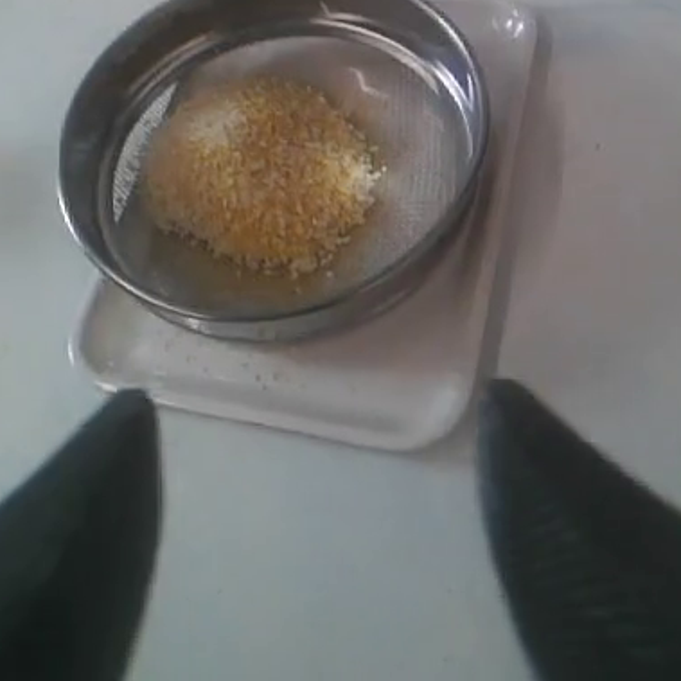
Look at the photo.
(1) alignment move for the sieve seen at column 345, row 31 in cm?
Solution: 2.6 centimeters to the right, 0.3 centimeters up
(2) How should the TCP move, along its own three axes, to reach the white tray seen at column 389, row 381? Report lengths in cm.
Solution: 3.9 centimeters to the right, 12.7 centimeters down, 23.5 centimeters forward
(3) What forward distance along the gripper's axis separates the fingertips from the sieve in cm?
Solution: 37.7 centimeters
